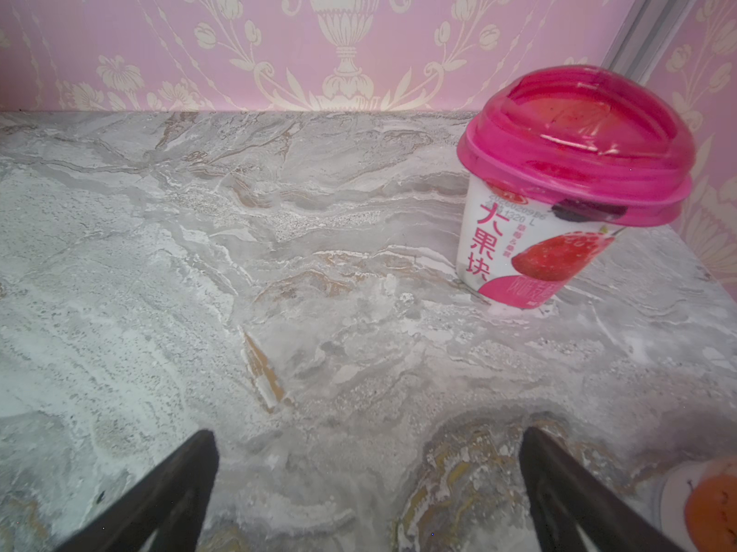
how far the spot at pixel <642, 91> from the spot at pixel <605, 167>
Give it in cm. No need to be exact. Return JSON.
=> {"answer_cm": 6}
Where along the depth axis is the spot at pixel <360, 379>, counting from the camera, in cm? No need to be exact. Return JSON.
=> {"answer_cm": 18}
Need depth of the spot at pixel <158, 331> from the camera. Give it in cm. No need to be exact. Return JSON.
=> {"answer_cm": 20}
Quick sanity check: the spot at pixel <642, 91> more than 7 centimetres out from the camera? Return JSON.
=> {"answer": true}
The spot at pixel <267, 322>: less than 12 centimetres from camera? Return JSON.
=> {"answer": false}
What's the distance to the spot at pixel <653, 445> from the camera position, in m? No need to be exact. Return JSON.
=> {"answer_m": 0.16}
